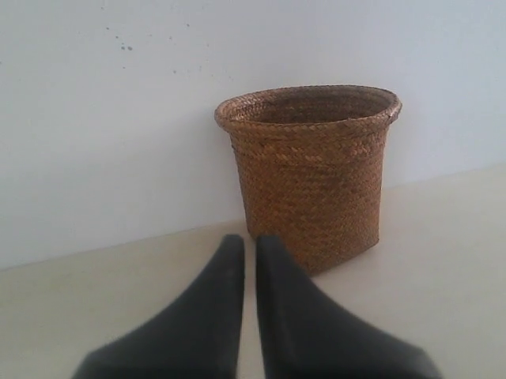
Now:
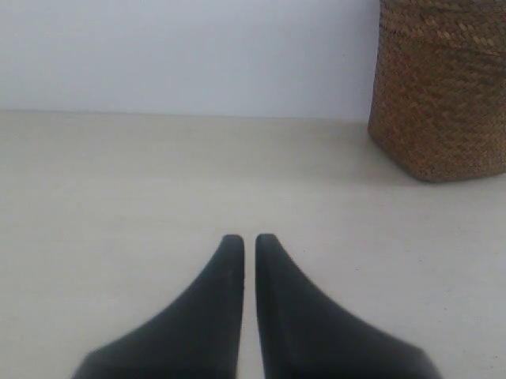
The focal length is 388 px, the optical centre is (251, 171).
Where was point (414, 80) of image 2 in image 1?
[271, 193]
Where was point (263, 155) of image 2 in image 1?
[151, 285]
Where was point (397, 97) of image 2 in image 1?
[261, 207]
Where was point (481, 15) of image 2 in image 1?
[305, 140]
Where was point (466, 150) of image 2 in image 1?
[329, 243]
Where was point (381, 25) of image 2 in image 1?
[233, 147]
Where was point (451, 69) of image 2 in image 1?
[296, 182]
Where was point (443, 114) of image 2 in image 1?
[301, 218]
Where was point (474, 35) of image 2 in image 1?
[305, 155]
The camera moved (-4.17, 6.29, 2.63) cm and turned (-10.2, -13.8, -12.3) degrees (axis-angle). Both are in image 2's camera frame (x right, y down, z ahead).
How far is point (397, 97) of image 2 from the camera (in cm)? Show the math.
Same point in image 1: (261, 207)
Lens distortion: small
Without the rotation = (261, 207) rotated by (10.2, 13.8, 12.3) degrees = (356, 150)
Parallax in y = 150 − 97 = 53 px
Pixels from centre = 150 − 171 = -21 px
Depth = (focal length × move down − pixels from centre × move ahead) / parallax = (388 × 6.29 − (-21) × 2.63) / 53 = (2440.52 − (-55.23)) / 53 = 2495.75 / 53 = 47.1 cm
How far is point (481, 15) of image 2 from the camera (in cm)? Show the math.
Same point in image 1: (305, 140)
Lens distortion: small
Without the rotation = (305, 140) rotated by (10.2, 13.8, 12.3) degrees = (422, 89)
Parallax in y = 89 − 15 = 74 px
Pixels from centre = 89 − 171 = -82 px
Depth = (focal length × move down − pixels from centre × move ahead) / parallax = (388 × 6.29 − (-82) × 2.63) / 74 = (2440.52 − (-215.66)) / 74 = 2656.18 / 74 = 35.9 cm
